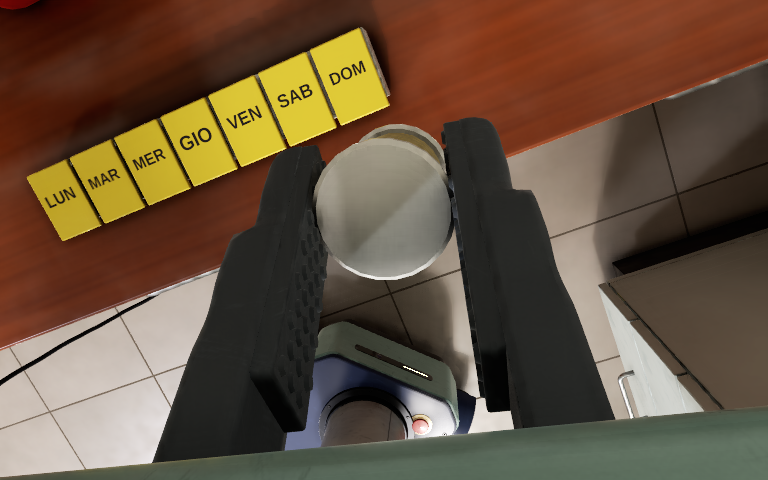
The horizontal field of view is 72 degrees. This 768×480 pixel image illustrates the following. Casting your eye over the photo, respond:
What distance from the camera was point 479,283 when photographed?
0.075 metres

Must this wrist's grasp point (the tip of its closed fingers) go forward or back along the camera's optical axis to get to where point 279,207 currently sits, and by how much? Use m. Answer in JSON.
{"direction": "back", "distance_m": 0.033}

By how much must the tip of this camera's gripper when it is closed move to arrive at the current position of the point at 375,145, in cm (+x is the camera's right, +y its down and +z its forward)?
(-0.2, 1.1, -3.5)

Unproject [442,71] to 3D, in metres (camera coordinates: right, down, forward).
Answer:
(0.032, -0.092, 0.287)

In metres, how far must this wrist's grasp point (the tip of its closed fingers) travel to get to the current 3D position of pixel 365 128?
0.171

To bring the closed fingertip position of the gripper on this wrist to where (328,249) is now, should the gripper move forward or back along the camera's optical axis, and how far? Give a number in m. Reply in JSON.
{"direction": "back", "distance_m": 0.028}

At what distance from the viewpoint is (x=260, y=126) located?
28.1cm

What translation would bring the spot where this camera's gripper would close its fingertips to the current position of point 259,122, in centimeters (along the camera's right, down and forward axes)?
(-6.7, -3.4, 14.9)

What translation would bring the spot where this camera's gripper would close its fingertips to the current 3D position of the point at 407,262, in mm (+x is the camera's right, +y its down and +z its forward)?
(4, 33, -29)

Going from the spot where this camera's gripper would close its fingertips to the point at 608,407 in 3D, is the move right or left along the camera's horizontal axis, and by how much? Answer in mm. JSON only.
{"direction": "right", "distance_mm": 24}

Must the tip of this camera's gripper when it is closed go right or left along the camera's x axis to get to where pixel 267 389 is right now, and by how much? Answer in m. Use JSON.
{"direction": "left", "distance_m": 0.017}

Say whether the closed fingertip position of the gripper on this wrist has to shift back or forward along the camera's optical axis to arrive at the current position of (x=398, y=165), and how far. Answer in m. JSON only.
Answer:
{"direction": "back", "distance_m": 0.034}

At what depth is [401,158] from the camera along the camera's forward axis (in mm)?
97

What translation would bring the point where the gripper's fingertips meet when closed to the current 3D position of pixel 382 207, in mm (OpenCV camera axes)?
(-1, 22, -31)

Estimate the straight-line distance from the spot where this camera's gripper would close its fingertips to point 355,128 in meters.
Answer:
0.172

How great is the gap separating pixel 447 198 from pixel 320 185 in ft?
0.079

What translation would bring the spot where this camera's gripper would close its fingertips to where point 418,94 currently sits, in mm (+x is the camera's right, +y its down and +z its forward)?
(19, -52, 160)

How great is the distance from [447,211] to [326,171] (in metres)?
0.024

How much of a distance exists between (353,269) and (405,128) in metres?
0.048

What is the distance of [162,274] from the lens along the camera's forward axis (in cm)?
33.5
